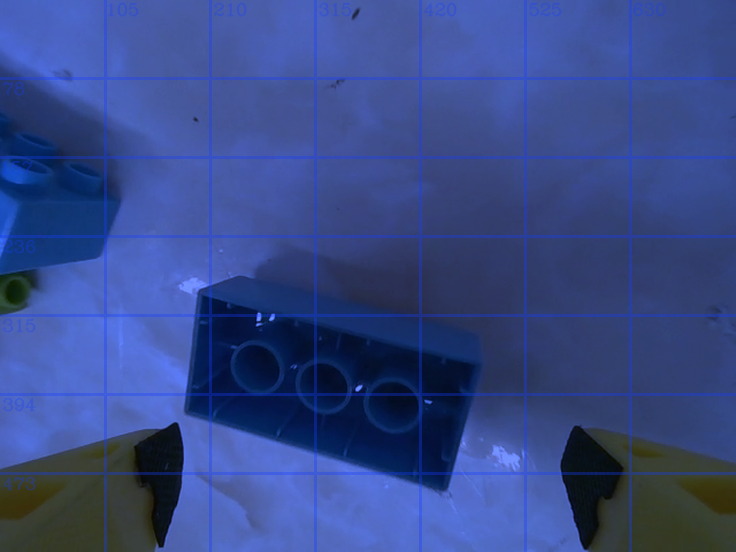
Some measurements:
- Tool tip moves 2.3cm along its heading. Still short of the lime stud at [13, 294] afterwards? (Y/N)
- Y
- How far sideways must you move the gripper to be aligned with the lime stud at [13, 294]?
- 10cm left
